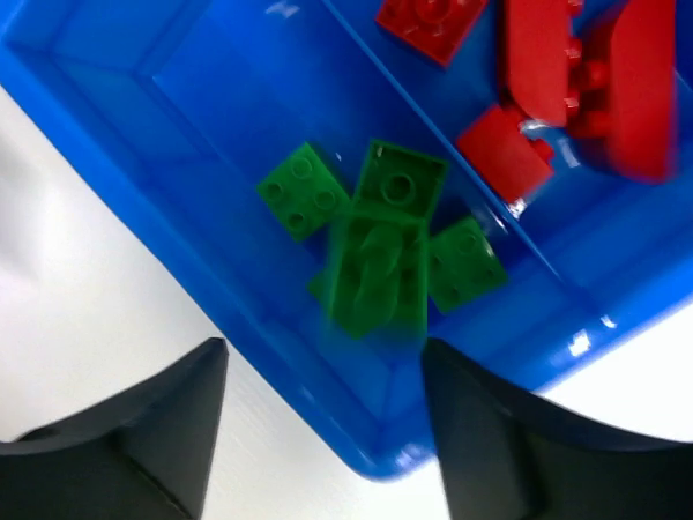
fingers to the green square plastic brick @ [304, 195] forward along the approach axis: 3.0 inches
